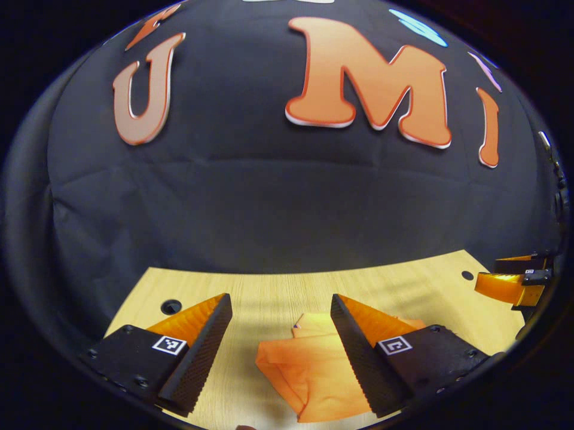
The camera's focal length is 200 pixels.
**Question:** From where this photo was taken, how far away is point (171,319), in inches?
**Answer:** Depth: 3.3 in.

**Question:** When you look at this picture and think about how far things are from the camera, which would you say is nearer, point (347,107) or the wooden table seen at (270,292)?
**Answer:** Point (347,107) is nearer.

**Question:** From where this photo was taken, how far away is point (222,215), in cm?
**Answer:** Roughly 36.0 cm.

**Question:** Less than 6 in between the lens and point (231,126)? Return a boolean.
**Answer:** false

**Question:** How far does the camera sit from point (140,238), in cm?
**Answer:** 39.7 cm, roughly.

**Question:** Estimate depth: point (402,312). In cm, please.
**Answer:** It's roughly 30.8 cm from the lens.

